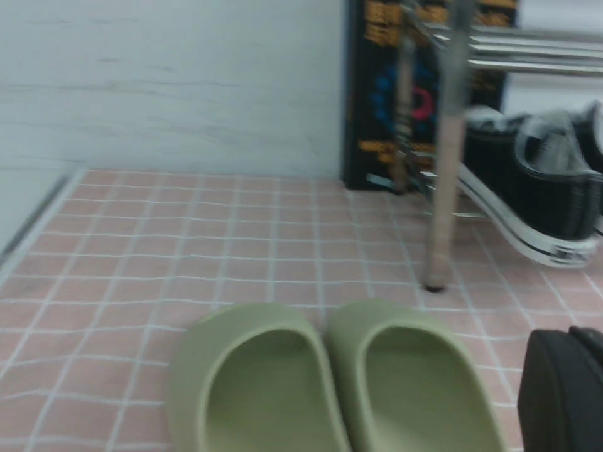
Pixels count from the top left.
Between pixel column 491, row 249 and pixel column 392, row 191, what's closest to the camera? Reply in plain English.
That would be pixel column 491, row 249.
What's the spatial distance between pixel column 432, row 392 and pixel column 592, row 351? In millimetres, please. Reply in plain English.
approx 313 mm
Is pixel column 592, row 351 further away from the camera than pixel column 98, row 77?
No
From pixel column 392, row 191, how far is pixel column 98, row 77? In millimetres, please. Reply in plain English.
The distance is about 398 mm.
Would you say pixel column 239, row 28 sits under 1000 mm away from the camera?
Yes
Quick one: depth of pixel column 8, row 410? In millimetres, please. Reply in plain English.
Its depth is about 404 mm.
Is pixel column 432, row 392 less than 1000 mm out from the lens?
Yes
